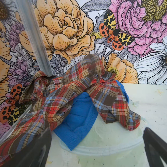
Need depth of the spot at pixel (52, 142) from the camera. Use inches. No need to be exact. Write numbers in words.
Eleven inches
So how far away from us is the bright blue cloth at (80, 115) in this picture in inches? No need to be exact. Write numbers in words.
Thirteen inches
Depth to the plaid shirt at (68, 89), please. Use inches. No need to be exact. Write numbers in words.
Twelve inches
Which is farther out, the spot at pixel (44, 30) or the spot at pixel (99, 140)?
The spot at pixel (44, 30)
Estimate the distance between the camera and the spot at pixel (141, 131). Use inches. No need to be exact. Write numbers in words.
Ten inches
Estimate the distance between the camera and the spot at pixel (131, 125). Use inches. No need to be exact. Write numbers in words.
Ten inches
